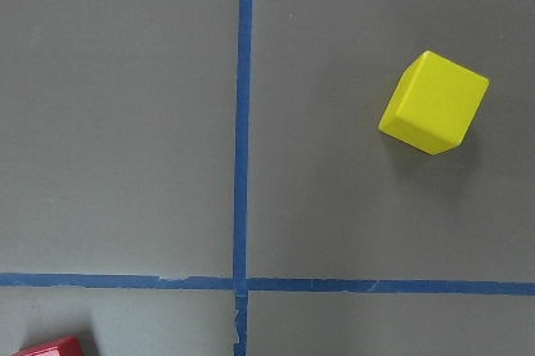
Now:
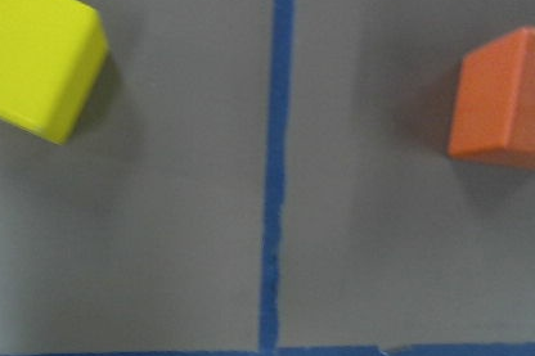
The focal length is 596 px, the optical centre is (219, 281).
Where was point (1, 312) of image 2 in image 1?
[392, 255]
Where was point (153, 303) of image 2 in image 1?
[482, 252]
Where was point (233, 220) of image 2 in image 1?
[532, 202]
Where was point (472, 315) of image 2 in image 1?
out of view
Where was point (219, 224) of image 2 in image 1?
[523, 204]
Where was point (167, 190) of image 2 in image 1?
[493, 184]
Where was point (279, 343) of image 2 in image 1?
out of view
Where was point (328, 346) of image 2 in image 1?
out of view
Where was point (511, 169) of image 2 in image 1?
out of view
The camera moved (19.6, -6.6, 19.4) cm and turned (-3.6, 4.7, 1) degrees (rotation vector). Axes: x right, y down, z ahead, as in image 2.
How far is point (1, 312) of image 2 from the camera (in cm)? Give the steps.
Match in image 1: (392, 255)
Lens distortion: small
Corrected for the turn = (392, 255) rotated by (3.6, -4.7, -1) degrees = (340, 216)
Parallax in x = 340 - 1 = 339 px
Pixels from centre = 340 - 219 = 121 px
Depth = (focal length * move right - pixels from centre * move ahead) / parallax = (596 * 19.6 - 121 * 19.4) / 339 = (11681.6 - 2347.4) / 339 = 9334.2 / 339 = 27.5 cm
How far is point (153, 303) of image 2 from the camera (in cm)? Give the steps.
Match in image 1: (482, 252)
Lens distortion: small
Corrected for the turn = (482, 252) rotated by (3.6, -4.7, -1) degrees = (426, 212)
Parallax in x = 426 - 153 = 273 px
Pixels from centre = 426 - 219 = 207 px
Depth = (focal length * move right - pixels from centre * move ahead) / parallax = (596 * 19.6 - 207 * 19.4) / 273 = (11681.6 - 4015.8) / 273 = 7665.8 / 273 = 28.1 cm
